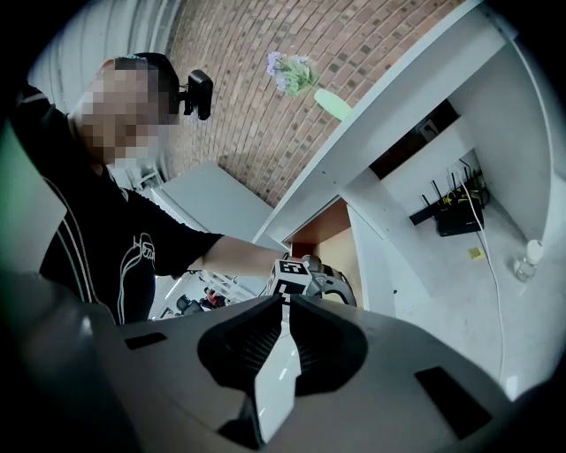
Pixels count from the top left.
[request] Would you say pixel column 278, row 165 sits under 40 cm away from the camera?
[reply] no
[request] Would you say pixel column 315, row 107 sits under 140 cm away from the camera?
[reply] yes
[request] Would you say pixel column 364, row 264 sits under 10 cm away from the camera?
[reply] no
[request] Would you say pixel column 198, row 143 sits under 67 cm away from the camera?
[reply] no
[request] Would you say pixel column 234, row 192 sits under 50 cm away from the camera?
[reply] no
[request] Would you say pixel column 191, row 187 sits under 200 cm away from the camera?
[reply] yes
